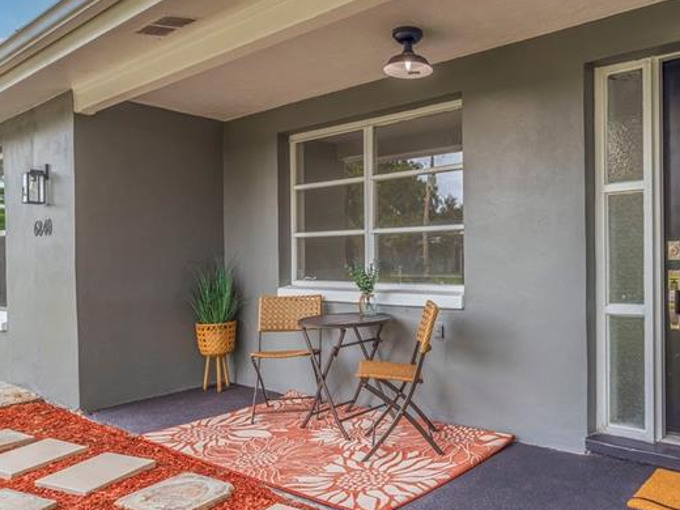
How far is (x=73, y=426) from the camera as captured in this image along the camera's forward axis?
4.40 meters

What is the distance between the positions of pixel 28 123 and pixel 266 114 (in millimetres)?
1999

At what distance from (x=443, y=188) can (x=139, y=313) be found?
9.04ft

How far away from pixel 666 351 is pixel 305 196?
3245 millimetres

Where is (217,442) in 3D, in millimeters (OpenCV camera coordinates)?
(-727, 1188, 3756)

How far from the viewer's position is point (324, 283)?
15.9 feet

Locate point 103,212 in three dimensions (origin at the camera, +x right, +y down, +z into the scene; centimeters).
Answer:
(-177, -33, 487)

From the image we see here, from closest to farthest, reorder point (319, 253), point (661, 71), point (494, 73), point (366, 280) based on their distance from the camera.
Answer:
1. point (661, 71)
2. point (494, 73)
3. point (366, 280)
4. point (319, 253)

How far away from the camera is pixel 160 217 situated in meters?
5.15

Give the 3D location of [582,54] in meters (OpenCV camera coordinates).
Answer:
(1.40, -1.16, 3.02)

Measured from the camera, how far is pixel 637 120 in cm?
294

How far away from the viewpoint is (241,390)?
5.23 m

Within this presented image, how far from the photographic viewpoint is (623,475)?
265cm

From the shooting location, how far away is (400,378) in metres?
3.25

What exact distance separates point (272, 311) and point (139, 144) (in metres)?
1.85

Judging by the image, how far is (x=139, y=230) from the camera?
5.05 metres

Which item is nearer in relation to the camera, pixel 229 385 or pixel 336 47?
pixel 336 47

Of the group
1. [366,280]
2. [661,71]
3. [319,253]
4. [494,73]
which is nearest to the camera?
[661,71]

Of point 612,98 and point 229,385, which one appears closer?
point 612,98

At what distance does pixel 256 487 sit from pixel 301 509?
0.40m

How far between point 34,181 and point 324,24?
10.9 ft

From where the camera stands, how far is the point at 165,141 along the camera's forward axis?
5.21 m

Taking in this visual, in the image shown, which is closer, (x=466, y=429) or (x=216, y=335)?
(x=466, y=429)
